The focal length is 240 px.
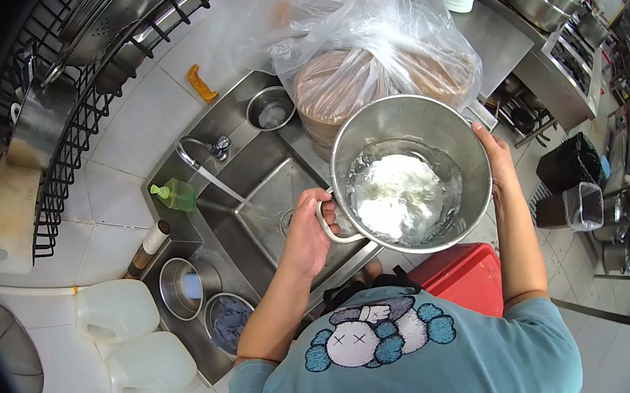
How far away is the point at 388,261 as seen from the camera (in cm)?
139.7

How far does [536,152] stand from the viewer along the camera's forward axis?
116.5cm

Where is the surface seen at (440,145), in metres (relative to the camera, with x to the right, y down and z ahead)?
(0.269, -0.114, 0.455)

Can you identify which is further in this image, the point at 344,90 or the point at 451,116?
the point at 344,90

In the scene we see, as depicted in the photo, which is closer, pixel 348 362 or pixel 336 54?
pixel 348 362

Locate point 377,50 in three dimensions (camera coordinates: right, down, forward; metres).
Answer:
(0.117, -0.290, 0.393)

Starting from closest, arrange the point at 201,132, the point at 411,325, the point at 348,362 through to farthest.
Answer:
the point at 348,362
the point at 411,325
the point at 201,132

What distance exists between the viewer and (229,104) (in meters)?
0.659

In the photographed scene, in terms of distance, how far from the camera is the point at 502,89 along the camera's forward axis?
1.111 metres

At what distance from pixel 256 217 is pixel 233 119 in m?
0.418

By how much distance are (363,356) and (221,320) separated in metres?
0.473

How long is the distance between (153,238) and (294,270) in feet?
1.420

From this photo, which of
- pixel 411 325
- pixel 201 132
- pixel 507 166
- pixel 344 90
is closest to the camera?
pixel 411 325

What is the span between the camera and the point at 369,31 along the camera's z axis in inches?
13.99

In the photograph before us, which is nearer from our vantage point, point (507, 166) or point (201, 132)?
point (507, 166)

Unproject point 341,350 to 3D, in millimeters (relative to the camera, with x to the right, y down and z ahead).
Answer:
(28, 185, 239)

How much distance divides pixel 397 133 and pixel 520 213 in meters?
0.325

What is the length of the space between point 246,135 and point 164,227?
14.61 inches

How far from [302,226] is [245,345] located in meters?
0.247

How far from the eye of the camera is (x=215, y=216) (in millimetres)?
785

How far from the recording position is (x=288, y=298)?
323 millimetres

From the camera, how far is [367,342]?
24.4cm

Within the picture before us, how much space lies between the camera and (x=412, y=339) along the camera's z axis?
0.222 m
